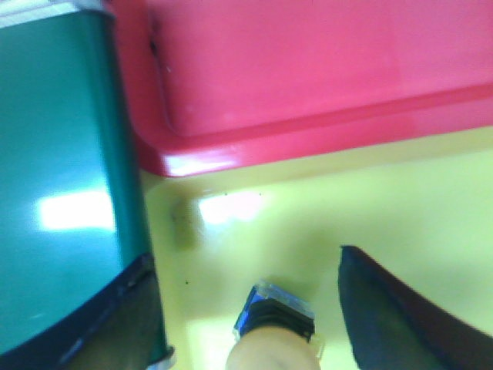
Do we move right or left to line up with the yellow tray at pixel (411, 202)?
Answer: right
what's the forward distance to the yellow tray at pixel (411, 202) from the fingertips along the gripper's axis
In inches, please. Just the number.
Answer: 4.1
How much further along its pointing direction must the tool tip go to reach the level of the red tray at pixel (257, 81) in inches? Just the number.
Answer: 5.3
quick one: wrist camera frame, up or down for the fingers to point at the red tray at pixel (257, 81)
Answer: up
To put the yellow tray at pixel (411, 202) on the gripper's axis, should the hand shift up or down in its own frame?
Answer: down
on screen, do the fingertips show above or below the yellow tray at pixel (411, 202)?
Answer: below
